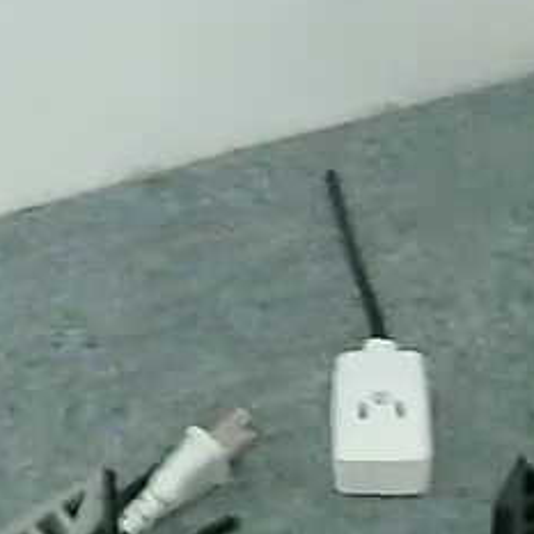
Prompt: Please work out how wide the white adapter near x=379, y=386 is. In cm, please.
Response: About 3.0cm across.

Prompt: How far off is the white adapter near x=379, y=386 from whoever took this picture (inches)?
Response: 13.3in, roughly.

